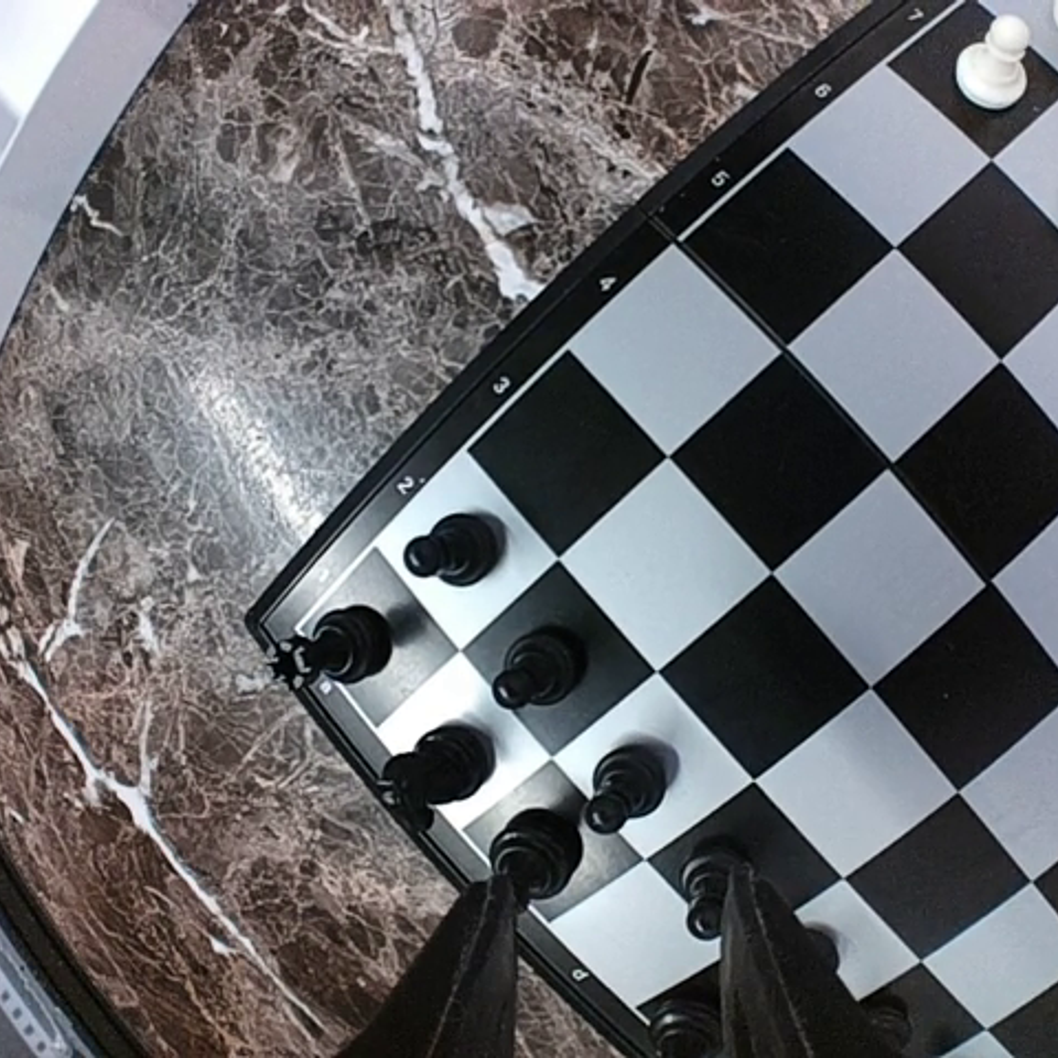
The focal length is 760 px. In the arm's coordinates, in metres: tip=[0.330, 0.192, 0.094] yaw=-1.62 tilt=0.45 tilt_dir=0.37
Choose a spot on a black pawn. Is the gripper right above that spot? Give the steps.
Black pawn: at (629, 776)
Where the gripper would land: (677, 762)
Gap right in the image ≈ -0.009 m
Gap up in the image ≈ -0.001 m
Image right, in the arm's axes = (cos(yaw), sin(yaw)) = (cos(-1.62), sin(-1.62)) = (-0.049, -0.999)
Image up, in the arm's axes = (-sin(yaw), cos(yaw)) = (0.999, -0.049)
Move = gap right · image right + gap up · image up = -0.009 · (-0.049, -0.999) + (-0.001) · (0.999, -0.049) = (-0.001, 0.009) m
Goal = tip + move = (0.330, 0.192) + (-0.001, 0.009) = (0.329, 0.201) m
Length of the move = √((-0.001)² + 0.009²) = 0.009 m
Lined up (within 0.02 m)? 0.009 < 0.02, so yes
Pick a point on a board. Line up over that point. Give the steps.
Board: at (909, 527)
Where the gripper would land: (677, 762)
Gap right in the image ≈ 0.048 m
Gap up in the image ≈ 0.050 m
Image right, in the arm's axes = (cos(yaw), sin(yaw)) = (cos(-1.62), sin(-1.62)) = (-0.049, -0.999)
Image up, in the arm's axes = (-sin(yaw), cos(yaw)) = (0.999, -0.049)
Move = gap right · image right + gap up · image up = 0.048 · (-0.049, -0.999) + 0.050 · (0.999, -0.049) = (0.048, -0.050) m
Goal = tip + move = (0.330, 0.192) + (0.048, -0.050) = (0.378, 0.142) m
Length of the move = √(0.048² + (-0.050)²) = 0.069 m
Lined up already (within 0.02 m)? 0.069 ≥ 0.02, so no
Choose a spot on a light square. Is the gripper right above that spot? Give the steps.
Light square: at (664, 563)
Where the gripper would land: (677, 762)
Gap right in the image ≈ -0.003 m
Gap up in the image ≈ 0.043 m
Image right, in the arm's axes = (cos(yaw), sin(yaw)) = (cos(-1.62), sin(-1.62)) = (-0.049, -0.999)
Image up, in the arm's axes = (-sin(yaw), cos(yaw)) = (0.999, -0.049)
Move = gap right · image right + gap up · image up = -0.003 · (-0.049, -0.999) + 0.043 · (0.999, -0.049) = (0.043, 0.001) m
Goal = tip + move = (0.330, 0.192) + (0.043, 0.001) = (0.373, 0.193) m
Length of the move = √(0.043² + 0.001²) = 0.043 m
Lined up (within 0.02 m)? 0.043 ≥ 0.02, so no
